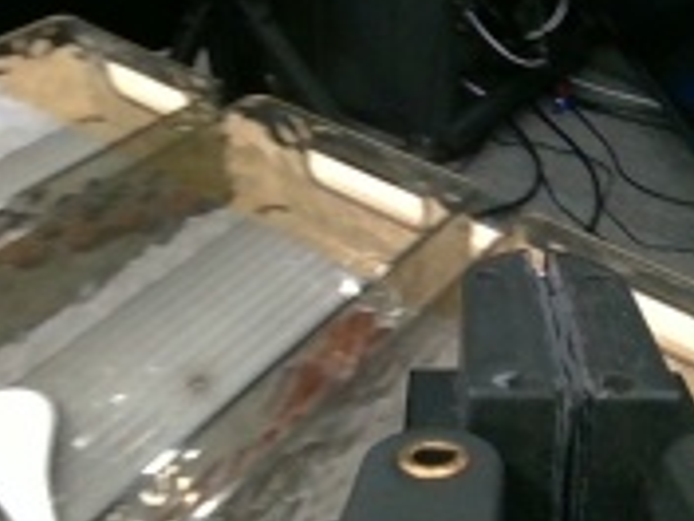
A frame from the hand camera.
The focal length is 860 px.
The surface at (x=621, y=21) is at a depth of 1.735 m.
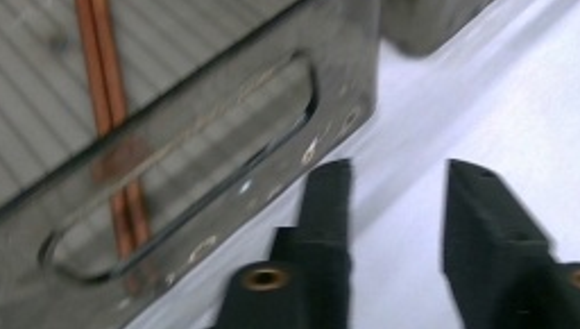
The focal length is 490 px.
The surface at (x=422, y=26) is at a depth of 0.193 m.
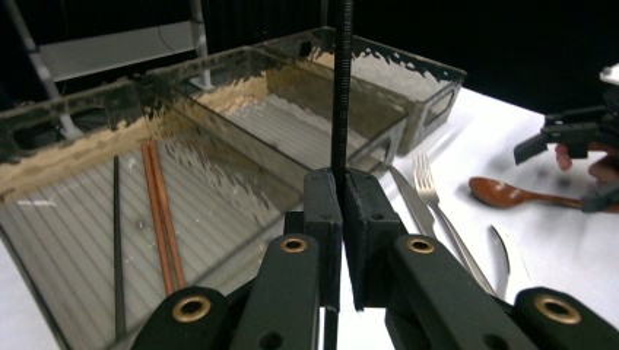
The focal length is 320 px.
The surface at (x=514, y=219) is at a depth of 0.339 m.
